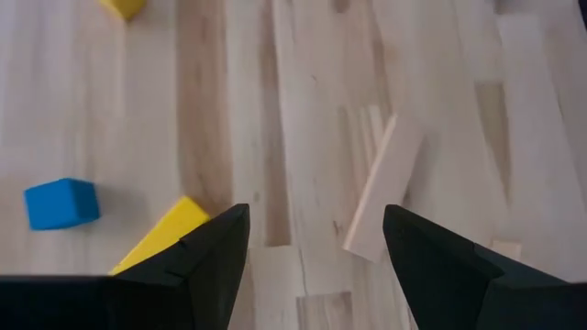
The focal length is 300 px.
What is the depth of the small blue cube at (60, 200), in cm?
20.6
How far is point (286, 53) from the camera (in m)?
0.267
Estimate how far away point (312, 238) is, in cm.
23.9
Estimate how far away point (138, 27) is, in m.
0.260
